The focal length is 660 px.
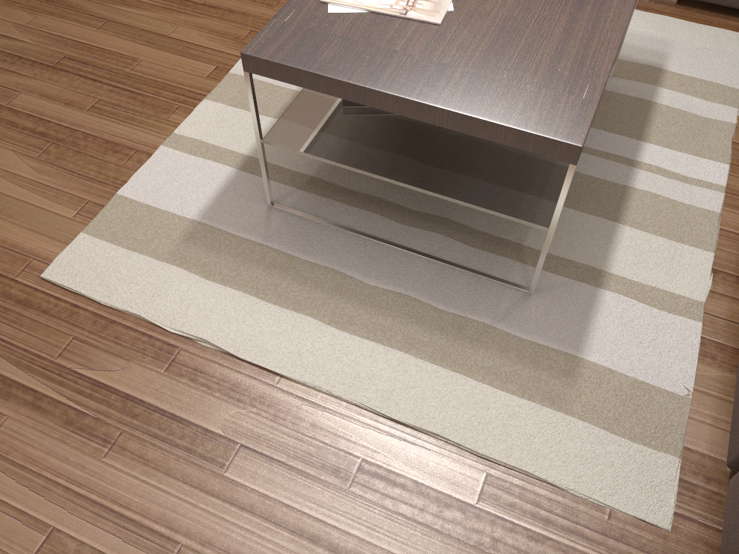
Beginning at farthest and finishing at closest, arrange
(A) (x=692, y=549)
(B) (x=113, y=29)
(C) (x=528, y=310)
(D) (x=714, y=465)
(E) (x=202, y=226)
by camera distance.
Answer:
(B) (x=113, y=29) > (E) (x=202, y=226) > (C) (x=528, y=310) > (D) (x=714, y=465) > (A) (x=692, y=549)

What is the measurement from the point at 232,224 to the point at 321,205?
0.28 metres

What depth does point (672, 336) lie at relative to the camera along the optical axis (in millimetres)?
1802

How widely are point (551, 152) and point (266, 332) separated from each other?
0.87m

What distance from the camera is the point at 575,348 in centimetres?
177

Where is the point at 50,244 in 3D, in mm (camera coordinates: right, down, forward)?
(-961, -98, 2004)

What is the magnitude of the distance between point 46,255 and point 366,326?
99 cm

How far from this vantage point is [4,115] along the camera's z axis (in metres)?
2.36

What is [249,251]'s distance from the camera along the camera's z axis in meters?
1.97

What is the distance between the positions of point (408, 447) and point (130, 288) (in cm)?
91

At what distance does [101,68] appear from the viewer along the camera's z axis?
2.53 meters

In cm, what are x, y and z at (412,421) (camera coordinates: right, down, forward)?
(11, 36, 164)

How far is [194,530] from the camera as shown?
1.49 metres

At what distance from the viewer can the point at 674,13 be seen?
2.76m

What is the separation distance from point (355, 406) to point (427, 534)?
1.17 ft

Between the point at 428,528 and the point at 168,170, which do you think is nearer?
the point at 428,528

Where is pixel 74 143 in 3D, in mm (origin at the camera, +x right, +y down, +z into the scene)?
(-1008, -457, 2276)

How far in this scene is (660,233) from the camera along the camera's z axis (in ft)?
6.63

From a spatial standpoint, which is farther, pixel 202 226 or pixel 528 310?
pixel 202 226

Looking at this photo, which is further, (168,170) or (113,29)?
(113,29)

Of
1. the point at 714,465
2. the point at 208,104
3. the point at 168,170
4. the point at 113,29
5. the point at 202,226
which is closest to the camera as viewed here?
the point at 714,465

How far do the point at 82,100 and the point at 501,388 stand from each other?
181cm

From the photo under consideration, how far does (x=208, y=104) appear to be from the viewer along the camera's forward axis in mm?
2386
